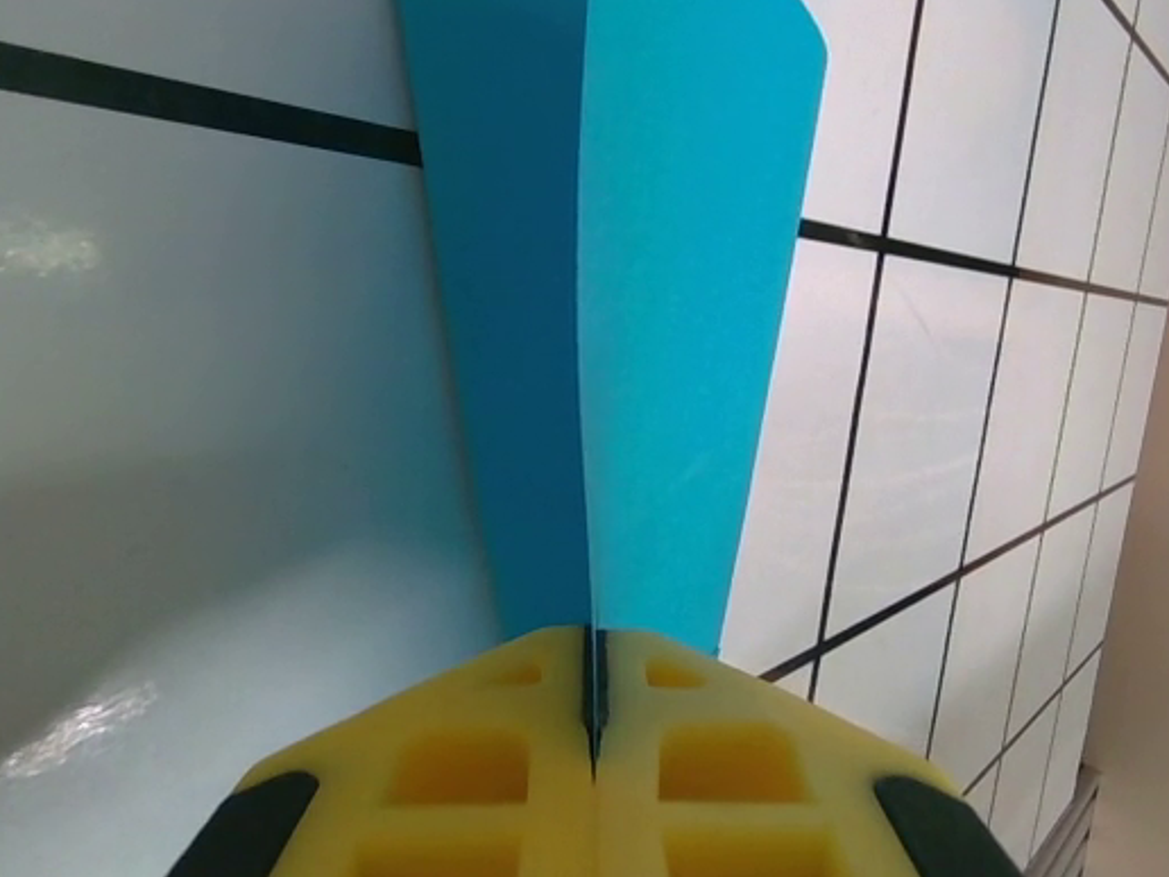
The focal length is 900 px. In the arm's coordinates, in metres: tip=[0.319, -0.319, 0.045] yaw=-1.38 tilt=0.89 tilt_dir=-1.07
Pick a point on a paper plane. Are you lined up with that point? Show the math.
Paper plane: pixel (689, 252)
Where the gripper would land if lowered vertically: (388, 572)
Offset right in the picture ≈ 0.050 m
Offset up in the picture ≈ 0.038 m
Picture right, in the arm's axes = (cos(yaw), sin(yaw)) = (cos(-1.38), sin(-1.38)) = (0.190, -0.982)
Picture up, in the arm's axes = (-sin(yaw), cos(yaw)) = (0.982, 0.190)
Move = offset right × picture right + offset up × picture up = 0.050 × (0.190, -0.982) + 0.038 × (0.982, 0.190) = (0.047, -0.042) m
New position = tip + move = (0.319, -0.319) + (0.047, -0.042) = (0.366, -0.361) m
Distance to move = √(0.047² + (-0.042)²) = 0.063 m
Lined up (within 0.02 m)? 0.063 ≥ 0.02, so no
